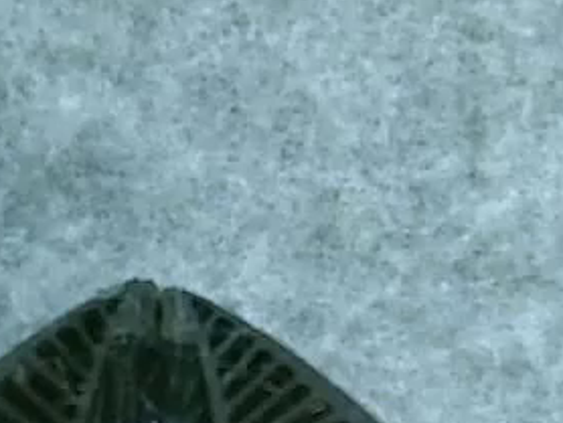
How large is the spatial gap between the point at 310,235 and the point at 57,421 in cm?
5.4

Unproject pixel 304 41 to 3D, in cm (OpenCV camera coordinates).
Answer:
(0.4, -2.7, 14.2)

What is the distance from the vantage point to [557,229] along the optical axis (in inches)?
5.80

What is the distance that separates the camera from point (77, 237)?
0.442 ft

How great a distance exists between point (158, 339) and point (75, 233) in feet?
0.10

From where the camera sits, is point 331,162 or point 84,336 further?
point 331,162

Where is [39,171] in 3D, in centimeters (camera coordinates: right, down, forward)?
(-3.6, -0.6, 13.4)

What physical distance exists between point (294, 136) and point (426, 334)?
0.119 feet

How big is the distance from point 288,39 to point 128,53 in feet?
0.08

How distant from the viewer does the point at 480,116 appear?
0.15 meters

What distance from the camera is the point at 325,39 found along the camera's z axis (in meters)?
0.14

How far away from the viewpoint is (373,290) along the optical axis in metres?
0.14

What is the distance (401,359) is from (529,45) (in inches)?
2.12

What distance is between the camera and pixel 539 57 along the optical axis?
0.487 ft

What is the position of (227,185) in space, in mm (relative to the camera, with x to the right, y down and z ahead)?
(-8, -4, 139)

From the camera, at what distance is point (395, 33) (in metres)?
0.14

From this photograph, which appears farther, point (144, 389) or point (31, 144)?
point (31, 144)

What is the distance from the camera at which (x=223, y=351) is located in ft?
0.36

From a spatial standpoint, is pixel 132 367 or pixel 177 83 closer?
pixel 132 367

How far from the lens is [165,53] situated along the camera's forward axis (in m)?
0.14
